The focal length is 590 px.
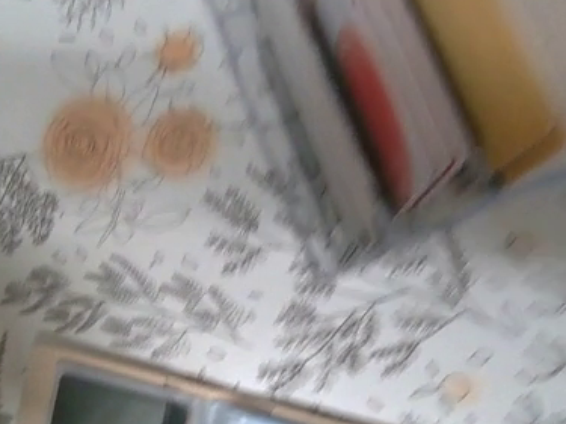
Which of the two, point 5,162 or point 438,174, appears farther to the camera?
point 5,162

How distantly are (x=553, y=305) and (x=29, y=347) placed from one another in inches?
7.96

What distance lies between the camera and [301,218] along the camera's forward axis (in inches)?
8.85

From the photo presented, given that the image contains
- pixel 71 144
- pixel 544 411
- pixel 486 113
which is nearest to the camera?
pixel 486 113

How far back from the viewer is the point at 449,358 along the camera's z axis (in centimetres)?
20.8

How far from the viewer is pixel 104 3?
0.253 meters

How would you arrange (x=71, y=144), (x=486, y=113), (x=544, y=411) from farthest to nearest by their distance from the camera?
(x=71, y=144) → (x=544, y=411) → (x=486, y=113)

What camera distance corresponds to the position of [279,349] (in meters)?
0.219

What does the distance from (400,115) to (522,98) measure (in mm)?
32

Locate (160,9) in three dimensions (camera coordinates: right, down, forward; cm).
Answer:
(-5.1, -8.5, 24.7)

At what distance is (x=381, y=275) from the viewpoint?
216 mm

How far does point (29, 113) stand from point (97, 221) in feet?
0.195

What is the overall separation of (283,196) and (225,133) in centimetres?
3.5

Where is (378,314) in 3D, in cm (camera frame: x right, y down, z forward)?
(3.4, 3.7, 21.5)

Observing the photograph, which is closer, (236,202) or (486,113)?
(486,113)

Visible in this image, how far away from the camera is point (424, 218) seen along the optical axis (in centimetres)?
21.7

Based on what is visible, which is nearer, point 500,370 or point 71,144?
point 500,370

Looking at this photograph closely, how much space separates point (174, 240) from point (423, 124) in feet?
0.394

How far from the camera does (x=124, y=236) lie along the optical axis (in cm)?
23.7

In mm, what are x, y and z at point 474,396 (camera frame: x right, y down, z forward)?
(66, 64, 205)

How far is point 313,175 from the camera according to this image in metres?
0.226

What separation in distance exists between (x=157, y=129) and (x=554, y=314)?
163 millimetres

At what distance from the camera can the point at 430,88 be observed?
5.69 inches
